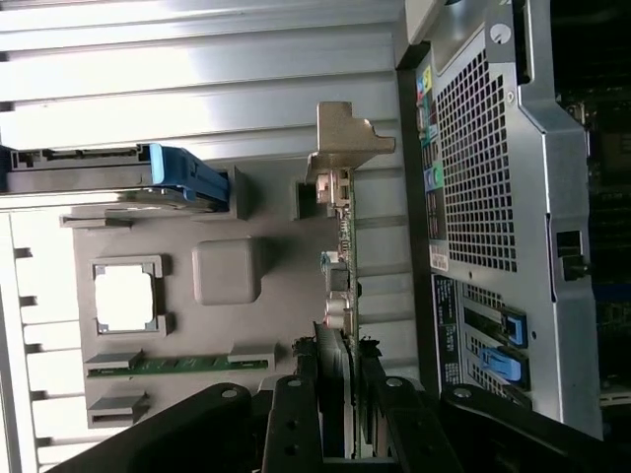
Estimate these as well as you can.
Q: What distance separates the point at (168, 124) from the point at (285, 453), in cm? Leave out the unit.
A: 30.2
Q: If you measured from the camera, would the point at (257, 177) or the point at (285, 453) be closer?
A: point at (285, 453)
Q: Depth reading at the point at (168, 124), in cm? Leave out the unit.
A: 31.8
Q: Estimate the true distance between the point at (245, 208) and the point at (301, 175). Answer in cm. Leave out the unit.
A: 5.1
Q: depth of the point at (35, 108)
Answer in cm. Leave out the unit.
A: 31.8
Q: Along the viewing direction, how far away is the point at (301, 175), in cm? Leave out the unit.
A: 31.4
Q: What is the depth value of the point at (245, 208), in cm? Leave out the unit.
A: 30.8
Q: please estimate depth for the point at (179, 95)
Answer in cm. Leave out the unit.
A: 31.7
